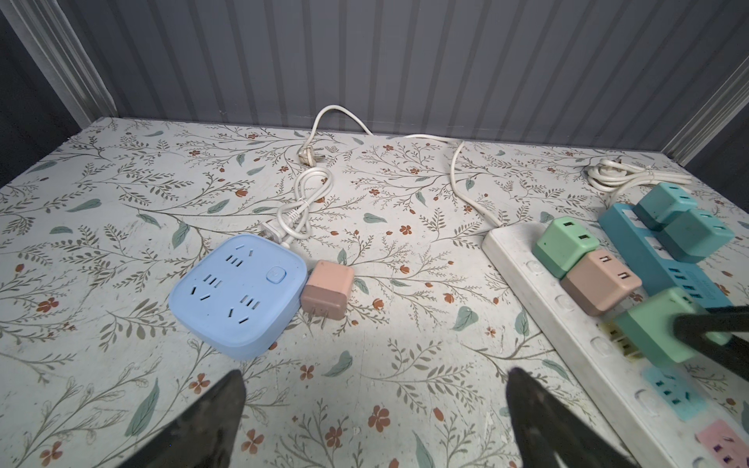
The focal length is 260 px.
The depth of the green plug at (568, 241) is 25.4 cm.
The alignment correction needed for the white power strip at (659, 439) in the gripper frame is 20.5 cm right and 11.9 cm down.
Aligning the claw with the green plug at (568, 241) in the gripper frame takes 18.9 cm right and 3.2 cm down.
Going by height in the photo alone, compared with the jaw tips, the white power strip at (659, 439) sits lower.
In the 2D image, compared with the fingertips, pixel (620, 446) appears lower.
